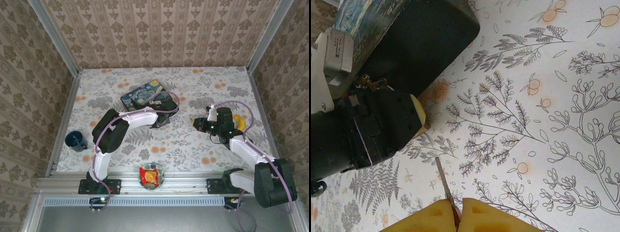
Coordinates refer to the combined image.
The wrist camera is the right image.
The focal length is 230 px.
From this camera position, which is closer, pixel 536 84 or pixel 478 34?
pixel 536 84

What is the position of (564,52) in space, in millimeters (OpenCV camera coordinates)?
(77, -50, 187)

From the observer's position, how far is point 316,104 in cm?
20.2

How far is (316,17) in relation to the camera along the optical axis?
72.9 centimetres

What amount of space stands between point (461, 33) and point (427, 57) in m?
0.043

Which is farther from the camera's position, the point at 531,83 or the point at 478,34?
the point at 478,34

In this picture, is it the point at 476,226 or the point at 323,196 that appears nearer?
the point at 476,226

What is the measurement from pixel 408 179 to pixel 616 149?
224 mm

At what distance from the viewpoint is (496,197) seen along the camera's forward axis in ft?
0.653

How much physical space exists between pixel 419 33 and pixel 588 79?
0.490 feet

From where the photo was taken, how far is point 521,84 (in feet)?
0.681

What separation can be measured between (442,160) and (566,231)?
5.36 inches

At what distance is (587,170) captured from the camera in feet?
0.518

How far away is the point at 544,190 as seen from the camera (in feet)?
0.570

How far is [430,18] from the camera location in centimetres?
21.3

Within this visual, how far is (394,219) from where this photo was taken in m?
0.289

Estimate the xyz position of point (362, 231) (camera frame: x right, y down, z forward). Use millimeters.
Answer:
(-154, 172, 335)
